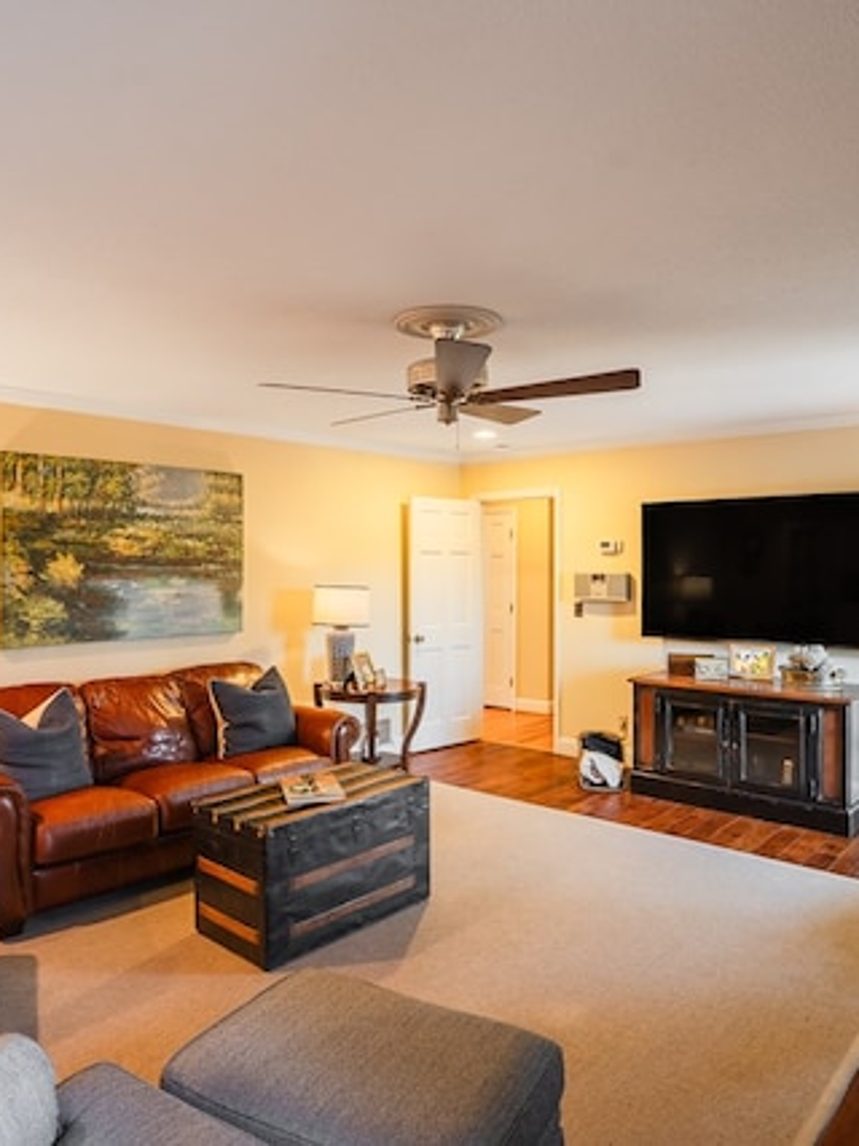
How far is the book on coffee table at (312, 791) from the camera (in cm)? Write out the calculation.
Endpoints: (281, 793), (342, 785)
Real span ≈ 25.2 cm
Span in pixels = √((342 - 281)² + (793 - 785)²) = 62 px
Focal length ≈ 820 px
Distance = focal length · real span / span in pixels = 820 · 25.2 / 62 = 333.3 cm
